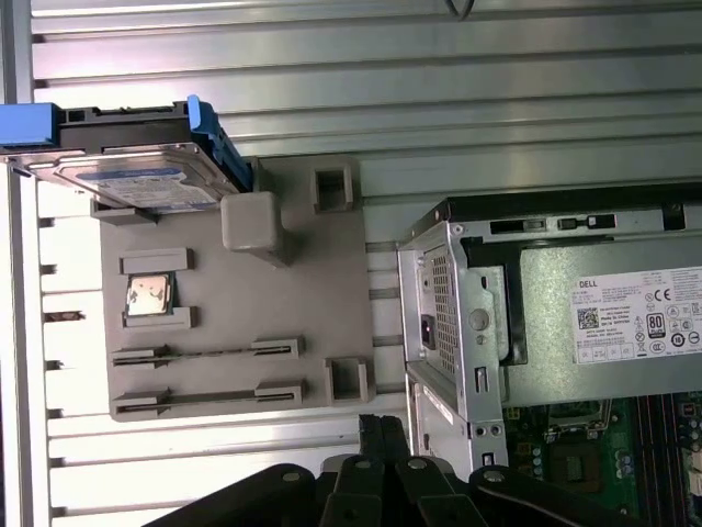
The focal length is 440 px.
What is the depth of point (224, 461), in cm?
35.6
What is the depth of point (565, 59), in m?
0.381
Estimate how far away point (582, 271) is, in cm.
21.1
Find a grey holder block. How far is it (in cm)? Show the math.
Position in the image: (159, 260)
Endpoints: (120, 263), (192, 259)
Apparent size = √((192 - 120)² + (263 - 259)²) = 72 px
Physical size ≈ 5.8 cm
Distance = focal length · physical size / apparent size = 440 · 5.8 / 72 = 35.4 cm
